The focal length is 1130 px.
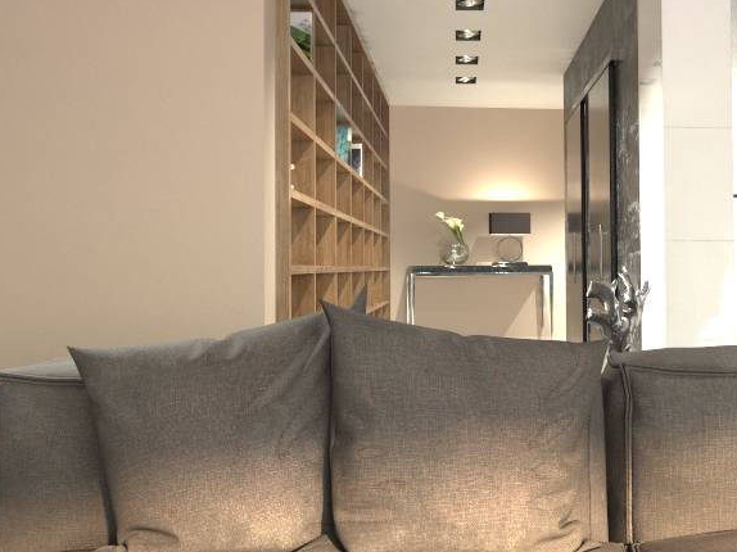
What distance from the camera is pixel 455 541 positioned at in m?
1.63

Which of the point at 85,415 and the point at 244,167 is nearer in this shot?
the point at 85,415

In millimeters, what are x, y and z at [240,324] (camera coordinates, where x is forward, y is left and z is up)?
(4334, 466, -177)

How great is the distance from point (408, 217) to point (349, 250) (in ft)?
13.8

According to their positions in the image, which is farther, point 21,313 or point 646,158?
point 646,158

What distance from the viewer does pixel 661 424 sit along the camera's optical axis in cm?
188

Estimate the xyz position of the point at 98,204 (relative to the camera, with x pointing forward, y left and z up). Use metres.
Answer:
(4.37, 0.99, 0.27)

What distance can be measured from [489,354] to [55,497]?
75 centimetres

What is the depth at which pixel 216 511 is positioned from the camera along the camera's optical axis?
1711 millimetres

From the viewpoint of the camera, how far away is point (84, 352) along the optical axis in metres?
1.86

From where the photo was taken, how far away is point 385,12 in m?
7.30

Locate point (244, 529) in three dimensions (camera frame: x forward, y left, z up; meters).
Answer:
(1.71, 0.18, -0.37)

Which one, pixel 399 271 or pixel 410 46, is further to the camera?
pixel 399 271

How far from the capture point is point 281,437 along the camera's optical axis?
1746 millimetres

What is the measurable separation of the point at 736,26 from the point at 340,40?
309cm

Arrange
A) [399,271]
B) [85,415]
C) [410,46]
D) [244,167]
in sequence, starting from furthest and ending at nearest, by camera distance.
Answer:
[399,271] > [410,46] > [244,167] > [85,415]

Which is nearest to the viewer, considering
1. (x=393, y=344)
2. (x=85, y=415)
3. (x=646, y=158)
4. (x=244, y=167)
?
(x=393, y=344)

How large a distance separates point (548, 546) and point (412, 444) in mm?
263

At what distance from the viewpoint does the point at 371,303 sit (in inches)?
363

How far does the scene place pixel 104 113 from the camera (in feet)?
14.3

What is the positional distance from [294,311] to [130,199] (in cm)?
138

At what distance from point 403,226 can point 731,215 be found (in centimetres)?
672

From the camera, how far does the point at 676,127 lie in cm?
489
